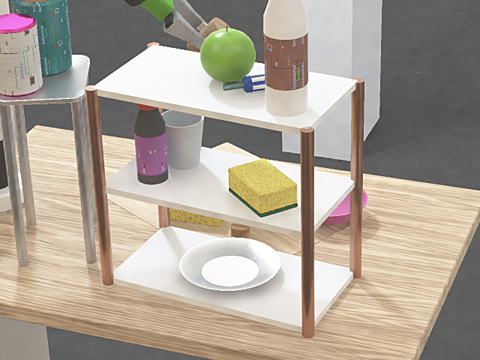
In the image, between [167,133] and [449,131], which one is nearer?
[167,133]

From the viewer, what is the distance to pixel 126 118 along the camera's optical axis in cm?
433.5

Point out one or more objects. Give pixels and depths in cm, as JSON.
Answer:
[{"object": "sponge", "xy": [262, 187], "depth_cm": 194.3}, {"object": "can", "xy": [19, 55], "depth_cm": 200.8}]

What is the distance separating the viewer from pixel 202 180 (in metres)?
2.052

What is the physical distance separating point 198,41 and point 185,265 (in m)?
0.392

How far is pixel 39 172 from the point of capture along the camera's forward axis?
2471 millimetres

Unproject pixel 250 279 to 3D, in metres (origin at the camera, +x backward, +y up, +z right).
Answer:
(-2.096, -0.155, 0.017)

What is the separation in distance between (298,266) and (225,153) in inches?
8.43

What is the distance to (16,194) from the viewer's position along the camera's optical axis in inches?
83.32

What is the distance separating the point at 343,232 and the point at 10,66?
0.622m

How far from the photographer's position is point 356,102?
6.473 ft

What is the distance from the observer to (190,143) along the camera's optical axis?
2059mm

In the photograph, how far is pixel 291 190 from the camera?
1951 millimetres

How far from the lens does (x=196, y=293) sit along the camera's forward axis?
2.072 metres

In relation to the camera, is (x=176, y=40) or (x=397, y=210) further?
(x=176, y=40)

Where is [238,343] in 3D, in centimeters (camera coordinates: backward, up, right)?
(-197.3, -23.9, -0.3)

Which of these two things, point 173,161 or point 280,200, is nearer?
point 280,200

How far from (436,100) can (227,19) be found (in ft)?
3.407
